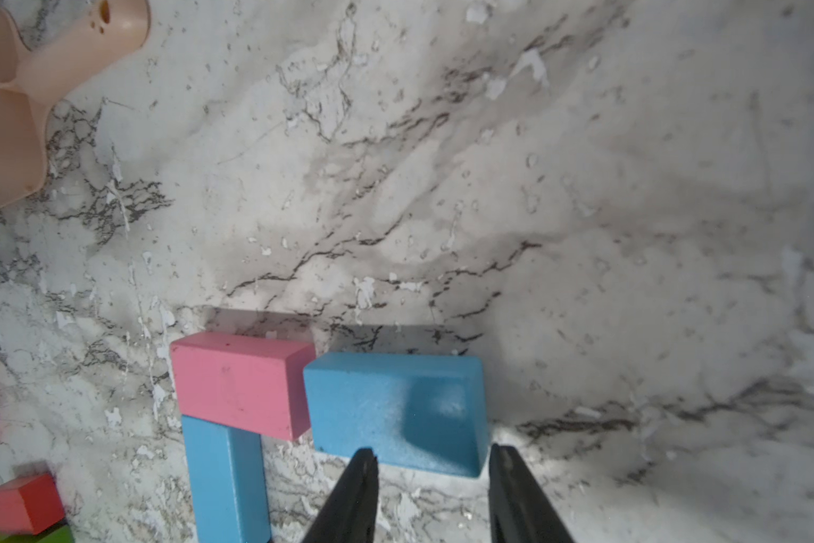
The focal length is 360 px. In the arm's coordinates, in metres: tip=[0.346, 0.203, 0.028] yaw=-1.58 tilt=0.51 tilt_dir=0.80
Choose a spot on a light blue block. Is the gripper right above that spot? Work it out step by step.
Light blue block: pixel (393, 410)
Going straight down, the gripper lands at: (435, 457)
Gap right in the image ≈ -0.013 m
Gap up in the image ≈ 0.011 m
Image right, in the arm's axes = (cos(yaw), sin(yaw)) = (cos(-1.58), sin(-1.58)) = (-0.009, -1.000)
Image up, in the arm's axes = (-sin(yaw), cos(yaw)) = (1.000, -0.009)
Move = gap right × image right + gap up × image up = -0.013 × (-0.009, -1.000) + 0.011 × (1.000, -0.009) = (0.011, 0.013) m
Target = tip + move = (0.346, 0.203) + (0.011, 0.013) = (0.357, 0.216) m
Length of the move = √(0.011² + 0.013²) = 0.017 m
Lined up (within 0.02 m)? 0.017 < 0.02, so yes
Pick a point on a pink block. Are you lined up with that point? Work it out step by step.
Pink block: pixel (241, 384)
Going straight down, the gripper lands at: (435, 457)
Gap right in the image ≈ -0.075 m
Gap up in the image ≈ 0.006 m
Image right, in the arm's axes = (cos(yaw), sin(yaw)) = (cos(-1.58), sin(-1.58)) = (-0.009, -1.000)
Image up, in the arm's axes = (-sin(yaw), cos(yaw)) = (1.000, -0.009)
Move = gap right × image right + gap up × image up = -0.075 × (-0.009, -1.000) + 0.006 × (1.000, -0.009) = (0.007, 0.075) m
Target = tip + move = (0.346, 0.203) + (0.007, 0.075) = (0.353, 0.278) m
Length of the move = √(0.007² + 0.075²) = 0.075 m
Lined up (within 0.02 m)? 0.075 ≥ 0.02, so no
